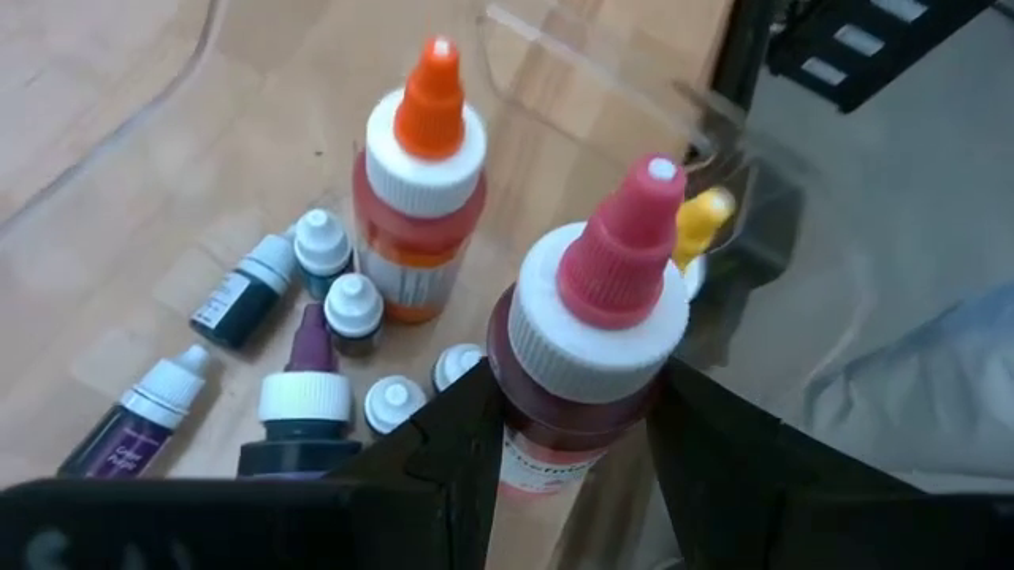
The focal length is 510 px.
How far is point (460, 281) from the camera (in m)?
0.211
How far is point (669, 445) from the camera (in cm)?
9.0
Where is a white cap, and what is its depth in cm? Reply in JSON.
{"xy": [354, 303], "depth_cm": 15.0}
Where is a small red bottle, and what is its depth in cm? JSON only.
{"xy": [593, 309], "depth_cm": 7.7}
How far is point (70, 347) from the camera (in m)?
0.166
